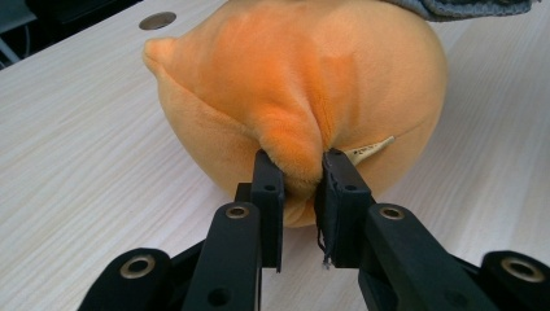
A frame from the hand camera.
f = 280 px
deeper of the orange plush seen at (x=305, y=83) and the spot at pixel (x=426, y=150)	spot at pixel (x=426, y=150)
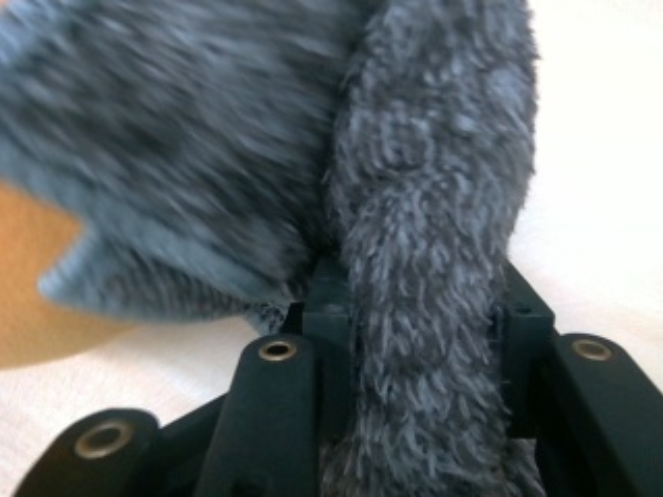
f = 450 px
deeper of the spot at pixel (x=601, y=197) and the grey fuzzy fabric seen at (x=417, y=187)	spot at pixel (x=601, y=197)
